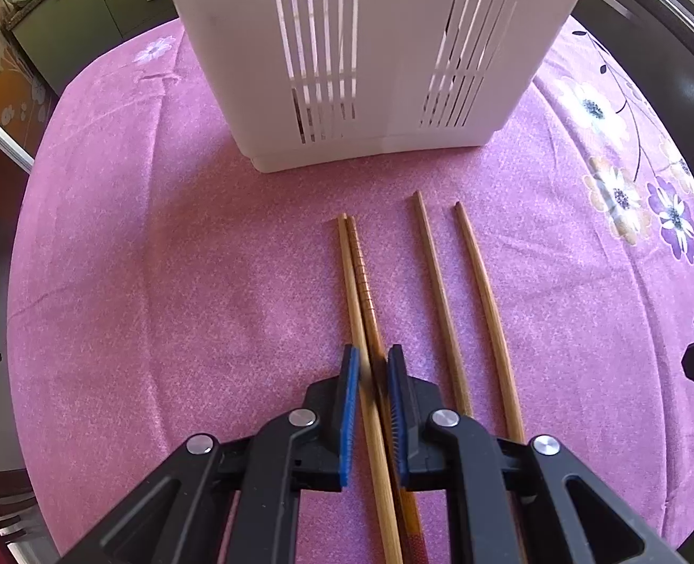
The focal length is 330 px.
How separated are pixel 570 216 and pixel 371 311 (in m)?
0.124

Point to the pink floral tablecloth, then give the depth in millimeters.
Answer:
(162, 273), 145 millimeters

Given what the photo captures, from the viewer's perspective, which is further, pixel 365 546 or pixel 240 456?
pixel 365 546

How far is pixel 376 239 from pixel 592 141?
17.5 centimetres

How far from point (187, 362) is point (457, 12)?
173mm

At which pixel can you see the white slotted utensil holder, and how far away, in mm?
[374, 60], 95 mm

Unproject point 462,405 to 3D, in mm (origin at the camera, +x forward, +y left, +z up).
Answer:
(124, -47, -52)

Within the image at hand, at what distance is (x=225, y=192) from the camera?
15.6 cm

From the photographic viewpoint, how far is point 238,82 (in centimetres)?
9.4

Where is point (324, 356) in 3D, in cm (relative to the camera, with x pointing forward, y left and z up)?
(13.4, 0.9, -3.1)

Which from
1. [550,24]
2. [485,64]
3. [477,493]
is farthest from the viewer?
[485,64]

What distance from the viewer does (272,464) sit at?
0.209 ft

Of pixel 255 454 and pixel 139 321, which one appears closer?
pixel 255 454

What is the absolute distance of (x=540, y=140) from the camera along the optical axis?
0.534ft

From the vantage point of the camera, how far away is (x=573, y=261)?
5.54 inches

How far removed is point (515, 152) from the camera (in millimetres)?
160

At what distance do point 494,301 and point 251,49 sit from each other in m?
0.138

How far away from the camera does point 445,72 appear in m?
0.102

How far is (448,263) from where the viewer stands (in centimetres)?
14.3
